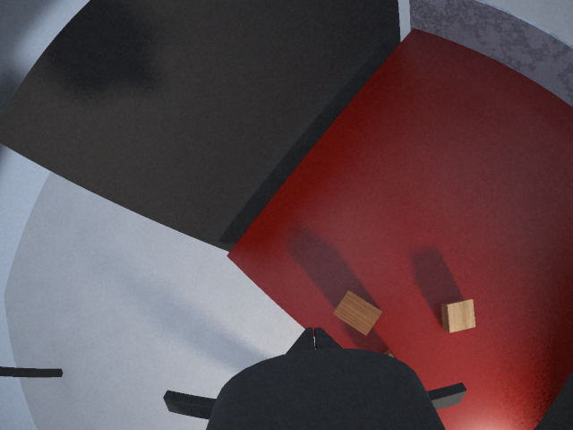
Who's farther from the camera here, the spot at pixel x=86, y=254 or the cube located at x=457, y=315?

The spot at pixel x=86, y=254

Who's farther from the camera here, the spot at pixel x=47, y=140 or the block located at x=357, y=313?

The block located at x=357, y=313

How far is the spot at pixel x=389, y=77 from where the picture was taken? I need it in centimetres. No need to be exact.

59 centimetres

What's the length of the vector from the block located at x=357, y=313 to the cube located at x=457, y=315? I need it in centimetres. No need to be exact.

17 centimetres

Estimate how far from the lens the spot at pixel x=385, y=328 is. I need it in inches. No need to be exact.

17 inches

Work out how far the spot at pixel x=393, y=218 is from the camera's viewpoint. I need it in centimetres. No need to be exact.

48 centimetres

